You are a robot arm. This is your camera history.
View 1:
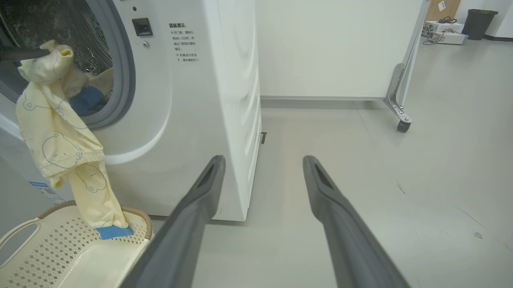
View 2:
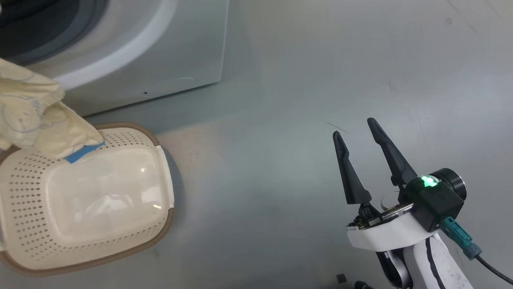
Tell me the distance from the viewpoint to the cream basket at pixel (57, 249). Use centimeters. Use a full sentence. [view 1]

The cream basket at pixel (57, 249) lies at roughly 35.0 cm from the camera.

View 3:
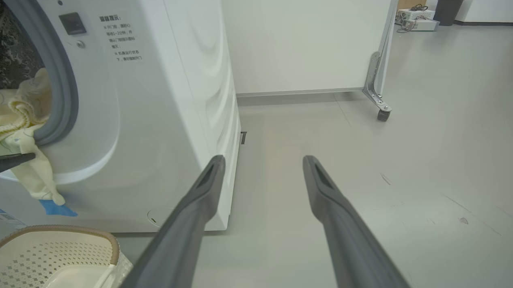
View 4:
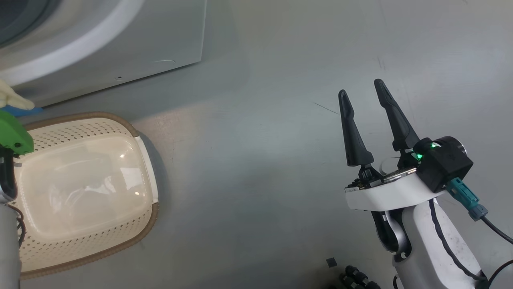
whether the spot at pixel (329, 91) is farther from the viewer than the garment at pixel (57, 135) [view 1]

Yes.

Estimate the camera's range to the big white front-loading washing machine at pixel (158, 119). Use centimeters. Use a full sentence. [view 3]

The big white front-loading washing machine at pixel (158, 119) appears at a camera distance of 23.1 cm.

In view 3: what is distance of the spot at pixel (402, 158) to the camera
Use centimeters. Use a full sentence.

The camera sees the spot at pixel (402, 158) at a depth of 54.8 cm.

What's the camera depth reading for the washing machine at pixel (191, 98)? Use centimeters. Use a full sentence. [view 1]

The distance between the lens and the washing machine at pixel (191, 98) is 25.4 cm.

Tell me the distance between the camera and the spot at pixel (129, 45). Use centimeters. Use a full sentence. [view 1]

Seen from the camera, the spot at pixel (129, 45) lies at a depth of 23.8 cm.

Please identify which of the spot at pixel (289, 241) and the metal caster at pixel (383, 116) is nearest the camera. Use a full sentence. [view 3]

Of the spot at pixel (289, 241) and the metal caster at pixel (383, 116), the one in front from the camera's view is the spot at pixel (289, 241).

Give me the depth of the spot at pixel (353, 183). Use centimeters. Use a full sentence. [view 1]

The z-distance from the camera to the spot at pixel (353, 183) is 52.3 cm.

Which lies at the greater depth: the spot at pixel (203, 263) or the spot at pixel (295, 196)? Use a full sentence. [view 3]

From the camera's viewpoint, the farther of the spot at pixel (203, 263) and the spot at pixel (295, 196) is the spot at pixel (295, 196).

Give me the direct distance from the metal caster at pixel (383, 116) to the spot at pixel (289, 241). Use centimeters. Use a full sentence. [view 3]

Measured in 3D, the distance from the metal caster at pixel (383, 116) to the spot at pixel (289, 241) is 56.7 cm.

